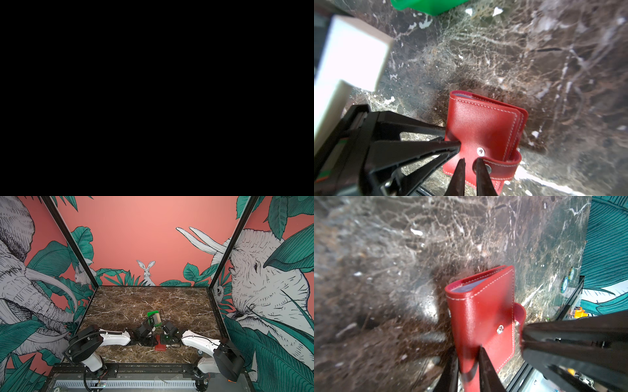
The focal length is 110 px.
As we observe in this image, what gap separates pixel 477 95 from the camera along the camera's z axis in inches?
4.50

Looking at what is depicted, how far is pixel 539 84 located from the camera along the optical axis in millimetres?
96

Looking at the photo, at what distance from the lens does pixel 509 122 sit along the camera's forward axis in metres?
0.096

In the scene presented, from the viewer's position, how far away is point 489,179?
0.067 m

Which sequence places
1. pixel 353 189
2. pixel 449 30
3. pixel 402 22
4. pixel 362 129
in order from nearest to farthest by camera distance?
pixel 353 189 → pixel 362 129 → pixel 449 30 → pixel 402 22

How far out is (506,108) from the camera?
95 millimetres

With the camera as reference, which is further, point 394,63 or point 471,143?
point 394,63

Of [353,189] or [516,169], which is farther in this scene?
[516,169]

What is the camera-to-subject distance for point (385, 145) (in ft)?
0.274

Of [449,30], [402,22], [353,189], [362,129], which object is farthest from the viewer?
[402,22]

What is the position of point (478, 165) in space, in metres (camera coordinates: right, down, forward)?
(0.006, 0.043, 0.080)

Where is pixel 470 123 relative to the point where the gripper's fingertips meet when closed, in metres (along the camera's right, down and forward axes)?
(0.001, -0.030, 0.018)

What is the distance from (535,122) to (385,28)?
22.5 centimetres

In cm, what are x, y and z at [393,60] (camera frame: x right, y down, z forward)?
(-11.7, -5.9, 16.7)

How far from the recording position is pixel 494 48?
0.106m

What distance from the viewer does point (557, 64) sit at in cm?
8.9

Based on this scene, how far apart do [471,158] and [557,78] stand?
0.109 m

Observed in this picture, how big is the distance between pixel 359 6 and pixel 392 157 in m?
0.235

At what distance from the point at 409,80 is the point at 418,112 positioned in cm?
4.6

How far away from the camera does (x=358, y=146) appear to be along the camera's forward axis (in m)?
0.078

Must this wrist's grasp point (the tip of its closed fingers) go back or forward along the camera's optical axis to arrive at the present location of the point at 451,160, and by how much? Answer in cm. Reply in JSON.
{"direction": "forward", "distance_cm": 3.7}

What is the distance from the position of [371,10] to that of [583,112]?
11.27 inches

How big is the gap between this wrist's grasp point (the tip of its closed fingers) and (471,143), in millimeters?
25

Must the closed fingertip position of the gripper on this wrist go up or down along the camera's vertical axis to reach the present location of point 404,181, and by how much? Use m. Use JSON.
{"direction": "down", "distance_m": 0.022}

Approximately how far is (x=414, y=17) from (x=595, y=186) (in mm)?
246

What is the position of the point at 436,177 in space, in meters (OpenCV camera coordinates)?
(-0.055, 0.116, 0.179)
